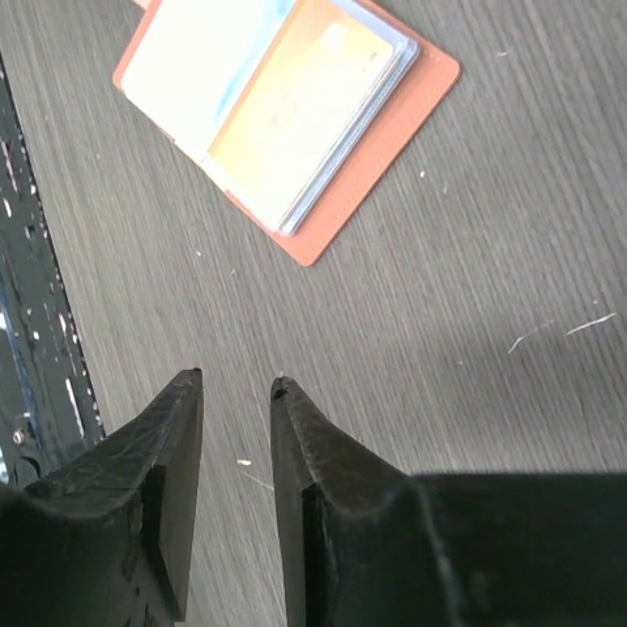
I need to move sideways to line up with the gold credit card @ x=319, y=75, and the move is 0.035 m to the right.
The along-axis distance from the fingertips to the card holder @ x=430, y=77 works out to 0.135 m.
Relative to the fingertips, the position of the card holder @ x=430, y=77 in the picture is higher.
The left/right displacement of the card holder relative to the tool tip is 0.077 m to the right.
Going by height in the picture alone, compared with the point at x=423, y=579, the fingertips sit higher.
